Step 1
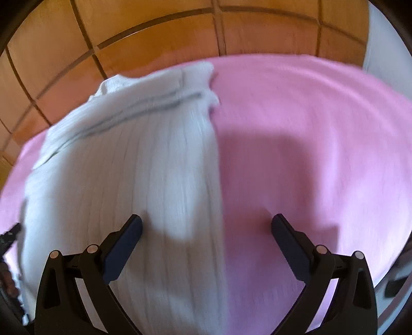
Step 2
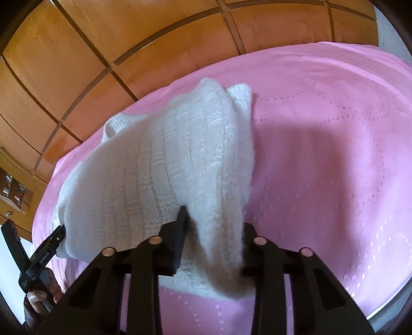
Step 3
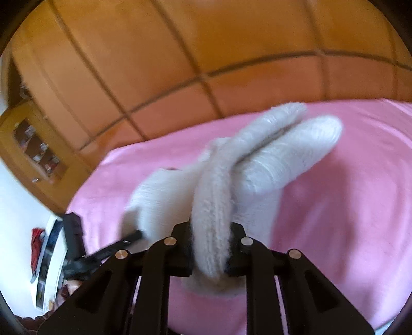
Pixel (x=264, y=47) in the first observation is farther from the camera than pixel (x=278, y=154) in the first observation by 0.228 m.
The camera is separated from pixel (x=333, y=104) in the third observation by 0.336 m.
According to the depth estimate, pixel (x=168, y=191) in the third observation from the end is 0.135 m from the camera.
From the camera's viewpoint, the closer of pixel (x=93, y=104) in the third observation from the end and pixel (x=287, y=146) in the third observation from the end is pixel (x=287, y=146) in the third observation from the end.
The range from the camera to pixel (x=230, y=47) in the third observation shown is 0.331 m.
